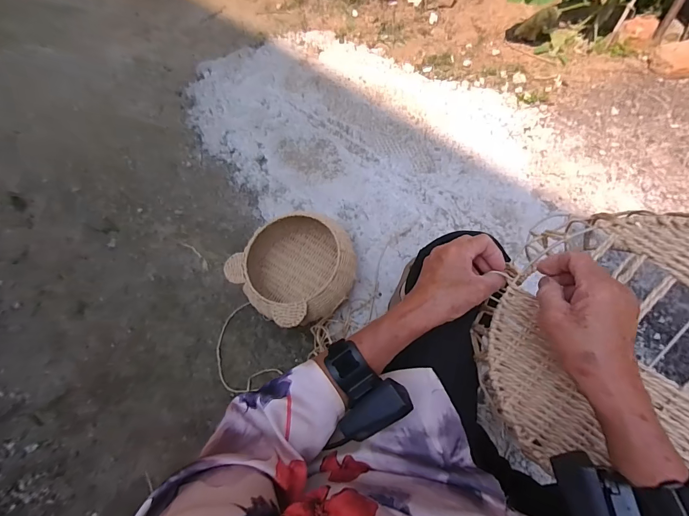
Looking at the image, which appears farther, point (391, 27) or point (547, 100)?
point (391, 27)

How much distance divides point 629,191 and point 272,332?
46.98 inches

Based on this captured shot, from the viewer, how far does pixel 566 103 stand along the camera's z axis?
127.9 centimetres

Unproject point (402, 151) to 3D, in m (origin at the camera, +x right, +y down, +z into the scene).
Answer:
(0.203, -0.373, 1.198)

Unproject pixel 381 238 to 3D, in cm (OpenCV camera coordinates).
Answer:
(11.3, -6.0, 104.1)

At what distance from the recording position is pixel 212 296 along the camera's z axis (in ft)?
3.316

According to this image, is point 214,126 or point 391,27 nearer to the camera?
point 214,126

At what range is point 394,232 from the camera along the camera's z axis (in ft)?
3.444

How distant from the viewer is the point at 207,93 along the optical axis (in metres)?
1.394

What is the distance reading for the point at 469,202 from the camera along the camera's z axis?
3.578 feet

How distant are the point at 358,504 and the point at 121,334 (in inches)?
35.50

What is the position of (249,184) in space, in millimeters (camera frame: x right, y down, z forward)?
(-324, -250, 1176)

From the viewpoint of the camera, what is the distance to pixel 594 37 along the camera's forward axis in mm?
1398

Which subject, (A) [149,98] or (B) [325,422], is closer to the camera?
(B) [325,422]

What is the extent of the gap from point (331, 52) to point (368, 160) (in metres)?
0.648

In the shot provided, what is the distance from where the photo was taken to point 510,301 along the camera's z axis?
0.377 metres

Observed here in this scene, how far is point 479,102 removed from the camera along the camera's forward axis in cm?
131.1

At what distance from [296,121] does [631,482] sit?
131.1cm

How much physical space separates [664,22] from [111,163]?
224.4 cm

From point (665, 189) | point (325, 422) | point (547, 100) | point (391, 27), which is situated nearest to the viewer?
point (325, 422)

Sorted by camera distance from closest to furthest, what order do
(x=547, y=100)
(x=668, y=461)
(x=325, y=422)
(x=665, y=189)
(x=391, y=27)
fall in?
1. (x=668, y=461)
2. (x=325, y=422)
3. (x=665, y=189)
4. (x=547, y=100)
5. (x=391, y=27)

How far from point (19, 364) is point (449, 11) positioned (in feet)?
6.849

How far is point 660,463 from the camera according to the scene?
0.249m
